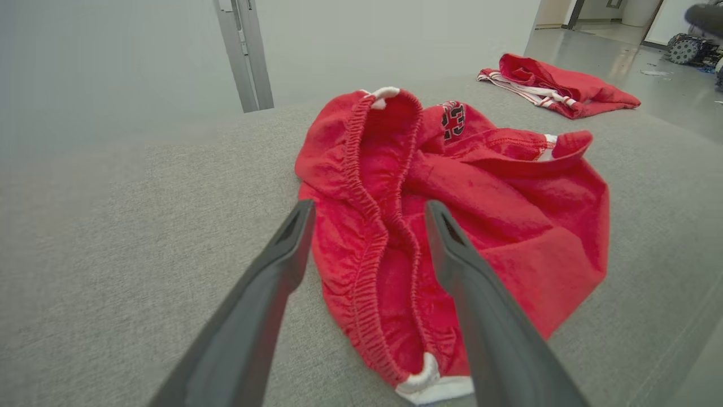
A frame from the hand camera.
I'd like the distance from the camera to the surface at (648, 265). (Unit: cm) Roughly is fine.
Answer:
21 cm from the camera.
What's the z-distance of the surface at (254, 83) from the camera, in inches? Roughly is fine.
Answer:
Approximately 26 in.
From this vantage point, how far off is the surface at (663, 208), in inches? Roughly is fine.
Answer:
Depth: 10 in.
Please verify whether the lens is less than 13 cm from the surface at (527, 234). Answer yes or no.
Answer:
No
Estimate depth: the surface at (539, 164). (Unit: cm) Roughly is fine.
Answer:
Around 20 cm.
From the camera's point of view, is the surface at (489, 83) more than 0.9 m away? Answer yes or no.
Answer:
No
